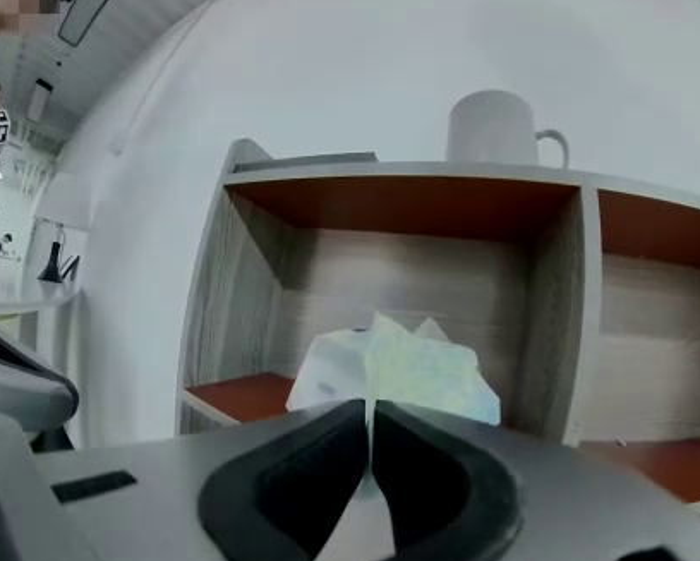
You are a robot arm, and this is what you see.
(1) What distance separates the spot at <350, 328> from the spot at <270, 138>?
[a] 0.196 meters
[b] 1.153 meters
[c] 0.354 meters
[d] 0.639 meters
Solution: [c] 0.354 meters
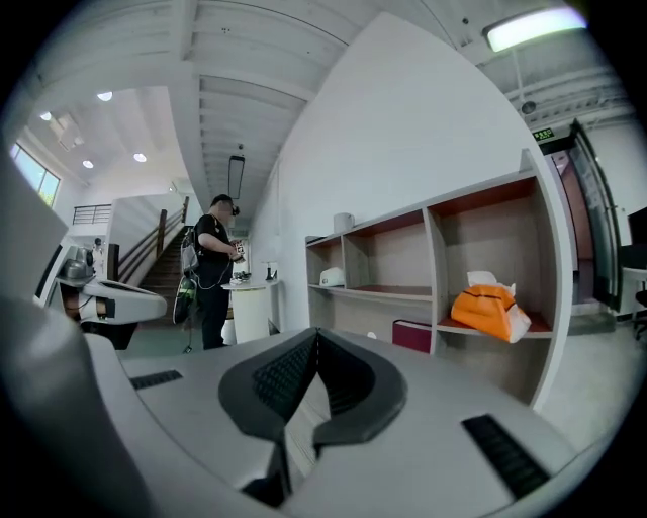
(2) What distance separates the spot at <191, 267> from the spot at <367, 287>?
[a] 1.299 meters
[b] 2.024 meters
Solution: [a] 1.299 meters
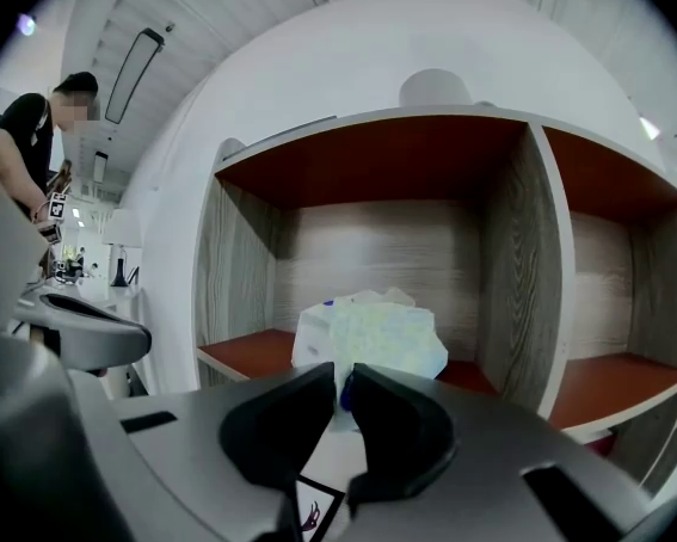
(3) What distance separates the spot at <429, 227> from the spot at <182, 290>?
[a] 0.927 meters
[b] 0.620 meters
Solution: [b] 0.620 meters
